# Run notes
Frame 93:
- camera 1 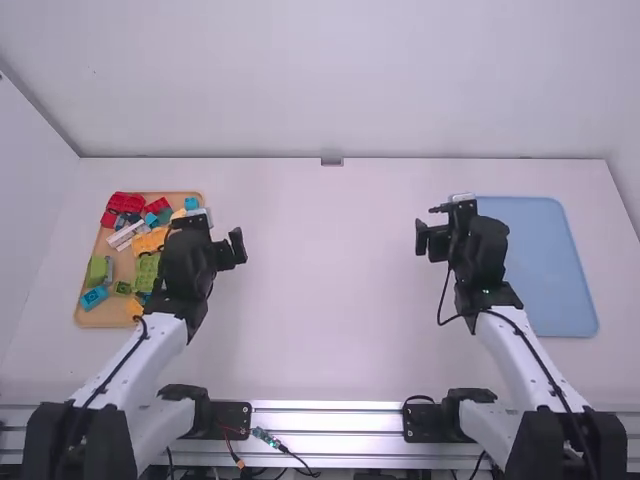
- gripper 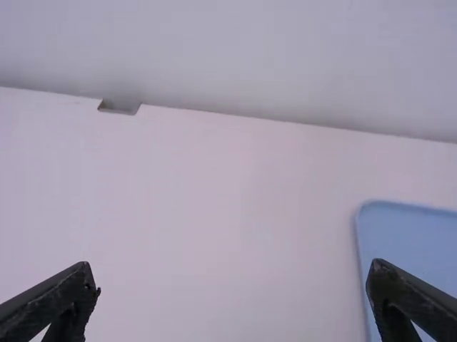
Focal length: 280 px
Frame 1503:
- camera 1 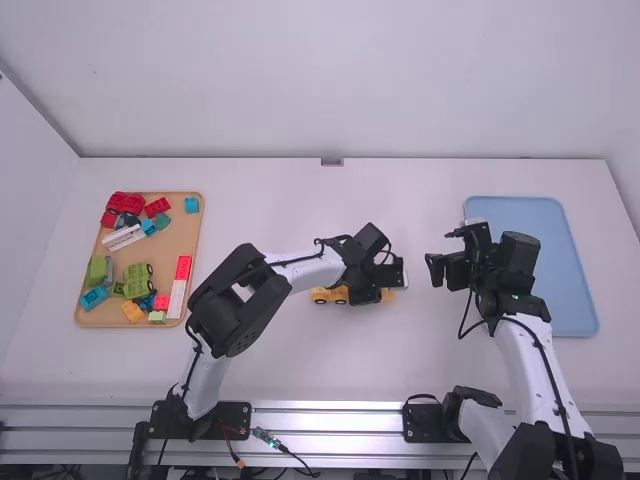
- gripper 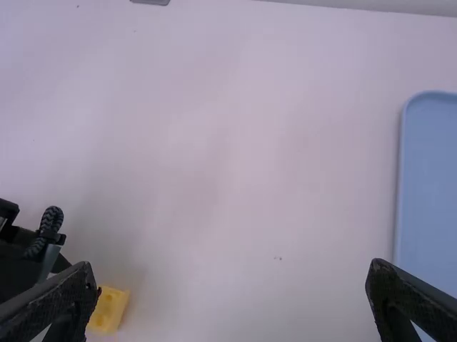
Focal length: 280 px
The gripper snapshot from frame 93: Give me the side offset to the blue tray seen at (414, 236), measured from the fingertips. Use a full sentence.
The lateral offset of the blue tray seen at (414, 236) from the gripper fingertips is 21.6 centimeters to the right.

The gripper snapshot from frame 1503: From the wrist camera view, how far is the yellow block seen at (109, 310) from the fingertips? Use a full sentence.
The yellow block seen at (109, 310) is located 17.8 centimeters from the end effector's fingertips.

